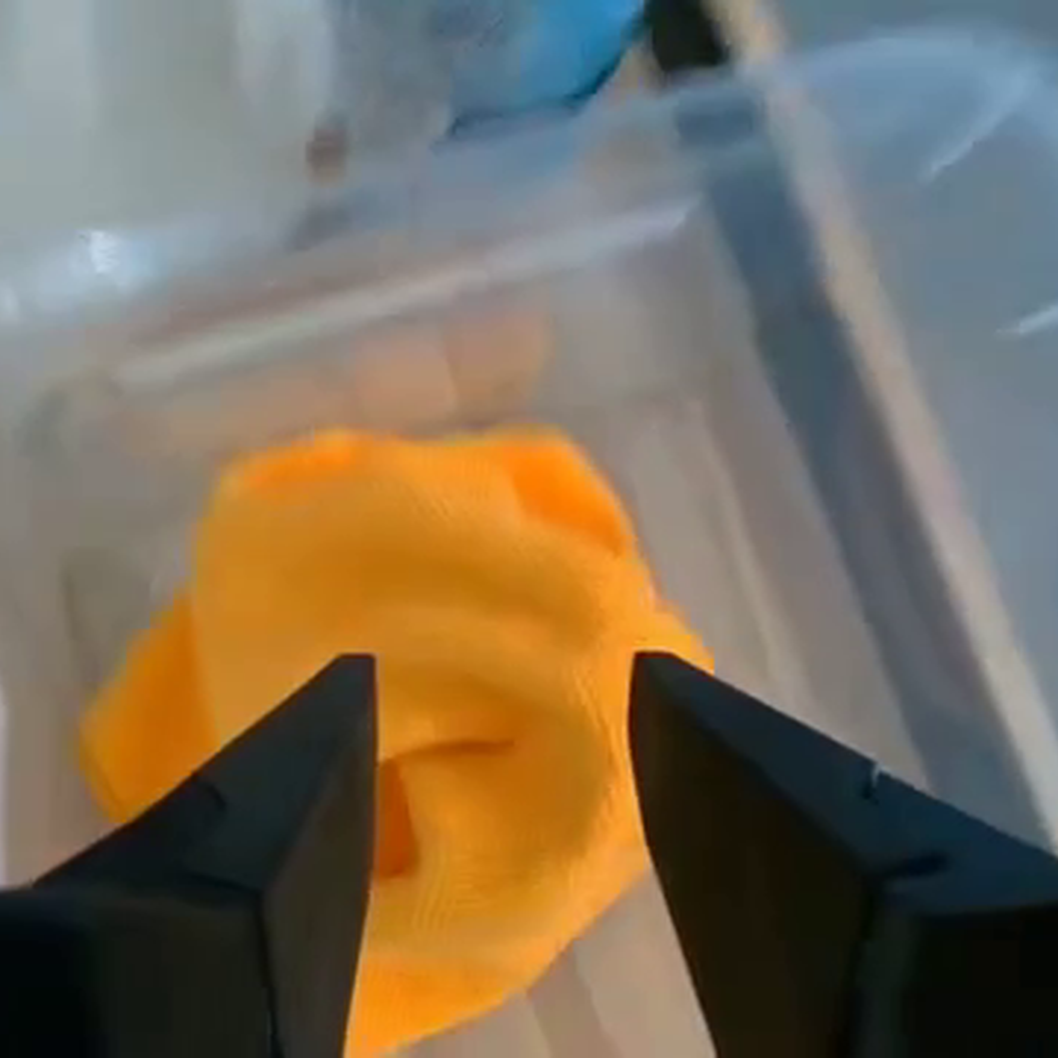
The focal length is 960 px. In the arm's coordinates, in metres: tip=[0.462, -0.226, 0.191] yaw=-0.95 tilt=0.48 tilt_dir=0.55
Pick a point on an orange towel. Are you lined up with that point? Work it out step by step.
Orange towel: at (424, 662)
Spot straight below the gripper: (460, 674)
Offset right in the picture ≈ -0.008 m
Offset up in the picture ≈ 0.003 m
Picture right, in the arm's axes = (cos(yaw), sin(yaw)) = (cos(-0.95), sin(-0.95)) = (0.582, -0.813)
Picture up, in the arm's axes = (-sin(yaw), cos(yaw)) = (0.813, 0.582)
Move = offset right * picture right + offset up * picture up = -0.008 * (0.582, -0.813) + 0.003 * (0.813, 0.582) = (-0.002, 0.008) m
Target = tip + move = (0.462, -0.226) + (-0.002, 0.008) = (0.460, -0.218) m
Length of the move = sqrt((-0.002)^2 + 0.008^2) = 0.008 m
Lined up (within 0.02 m)? 0.008 < 0.02, so yes
